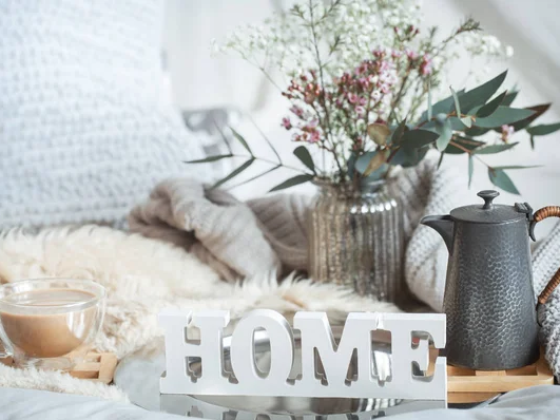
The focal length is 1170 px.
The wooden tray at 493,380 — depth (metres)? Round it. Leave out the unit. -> 1.25
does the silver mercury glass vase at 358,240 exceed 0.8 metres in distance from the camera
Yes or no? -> Yes
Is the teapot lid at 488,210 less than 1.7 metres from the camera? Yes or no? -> Yes
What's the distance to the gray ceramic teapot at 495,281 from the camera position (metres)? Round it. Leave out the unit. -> 1.26
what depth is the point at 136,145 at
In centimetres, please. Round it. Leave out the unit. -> 191
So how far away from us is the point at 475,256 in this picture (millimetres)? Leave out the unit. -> 1261
